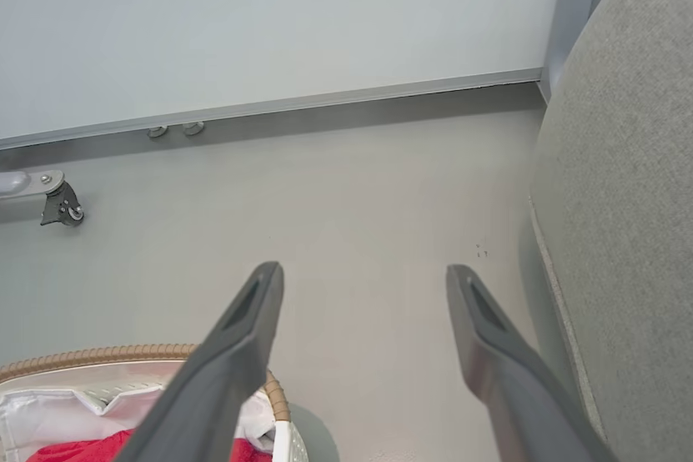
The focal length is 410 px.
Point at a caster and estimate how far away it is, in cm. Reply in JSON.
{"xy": [62, 210], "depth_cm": 59.9}
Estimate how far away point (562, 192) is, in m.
0.296
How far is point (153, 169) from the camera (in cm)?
68.8
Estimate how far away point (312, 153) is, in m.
0.646
